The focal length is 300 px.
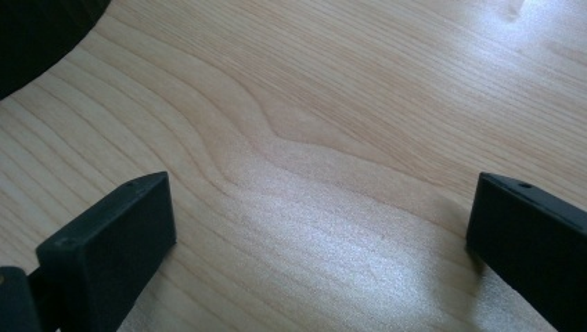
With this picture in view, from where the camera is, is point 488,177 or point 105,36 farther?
point 105,36

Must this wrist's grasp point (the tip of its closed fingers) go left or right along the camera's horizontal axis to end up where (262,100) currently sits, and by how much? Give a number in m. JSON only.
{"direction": "left", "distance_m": 0.021}

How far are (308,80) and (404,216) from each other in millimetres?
66

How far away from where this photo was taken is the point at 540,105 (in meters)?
0.121

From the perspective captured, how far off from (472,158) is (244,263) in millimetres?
90

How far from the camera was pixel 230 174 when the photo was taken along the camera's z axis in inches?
4.24

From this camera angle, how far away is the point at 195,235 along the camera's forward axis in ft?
0.323

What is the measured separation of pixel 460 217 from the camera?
10.1 centimetres

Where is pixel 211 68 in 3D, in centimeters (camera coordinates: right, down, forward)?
(-3.5, -4.2, 12.9)

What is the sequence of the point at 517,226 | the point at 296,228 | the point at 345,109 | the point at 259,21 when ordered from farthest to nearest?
the point at 259,21
the point at 345,109
the point at 296,228
the point at 517,226

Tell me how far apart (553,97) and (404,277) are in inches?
3.93

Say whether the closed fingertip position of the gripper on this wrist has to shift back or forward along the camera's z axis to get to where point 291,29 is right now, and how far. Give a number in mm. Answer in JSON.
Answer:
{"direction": "forward", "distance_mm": 27}

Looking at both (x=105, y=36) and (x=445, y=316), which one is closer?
(x=445, y=316)

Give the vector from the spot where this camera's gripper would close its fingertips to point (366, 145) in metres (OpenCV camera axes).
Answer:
(0.019, -0.014, 0.001)

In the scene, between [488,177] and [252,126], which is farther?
[252,126]

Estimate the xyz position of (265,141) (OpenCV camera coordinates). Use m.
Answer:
(-0.010, -0.009, 0.114)

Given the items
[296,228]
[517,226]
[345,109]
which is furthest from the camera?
[345,109]

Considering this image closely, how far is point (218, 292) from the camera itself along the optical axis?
9.1 centimetres

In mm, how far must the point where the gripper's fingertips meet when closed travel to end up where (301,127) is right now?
22

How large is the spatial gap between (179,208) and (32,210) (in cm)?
5.0

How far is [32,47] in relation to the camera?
0.398 feet

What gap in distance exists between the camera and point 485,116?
118 millimetres

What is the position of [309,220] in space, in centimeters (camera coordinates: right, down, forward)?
(0.5, 1.8, 10.1)

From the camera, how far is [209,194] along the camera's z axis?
105 millimetres

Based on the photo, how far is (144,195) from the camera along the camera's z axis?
0.071 meters

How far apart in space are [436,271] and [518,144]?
0.201 feet

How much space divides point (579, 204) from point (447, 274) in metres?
0.056
